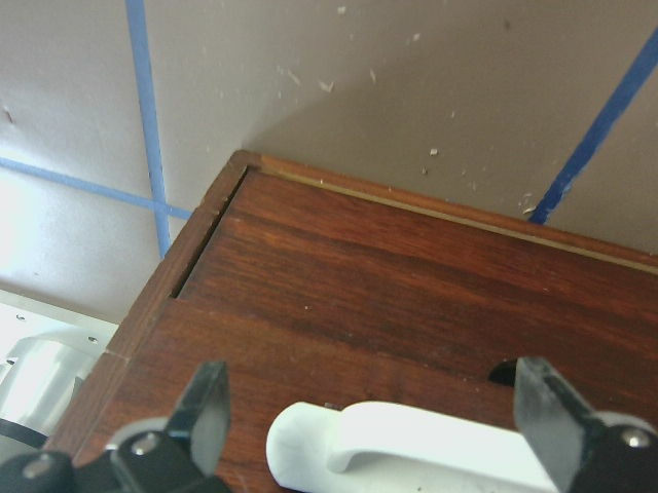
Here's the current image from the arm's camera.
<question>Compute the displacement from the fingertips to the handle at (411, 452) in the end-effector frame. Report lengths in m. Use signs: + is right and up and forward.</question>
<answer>[0.015, -0.036, 0.003]</answer>
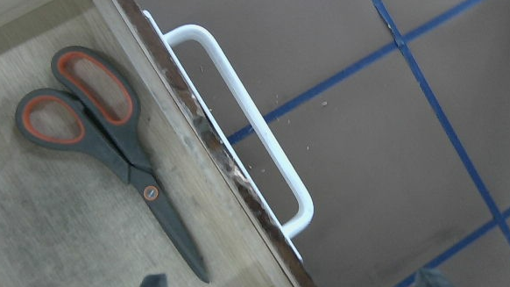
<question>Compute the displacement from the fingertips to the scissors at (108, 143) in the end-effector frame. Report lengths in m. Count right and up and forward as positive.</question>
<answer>[-0.120, 0.038, 0.132]</answer>
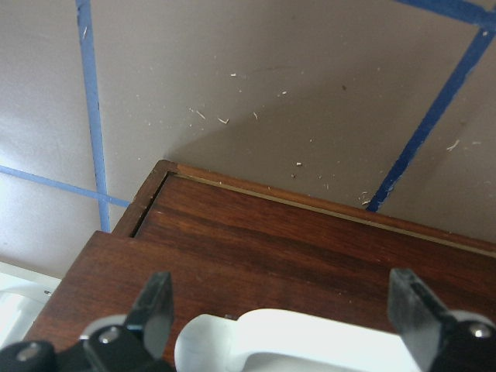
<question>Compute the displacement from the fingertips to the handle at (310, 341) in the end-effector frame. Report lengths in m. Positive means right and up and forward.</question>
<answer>[0.017, -0.045, 0.016]</answer>
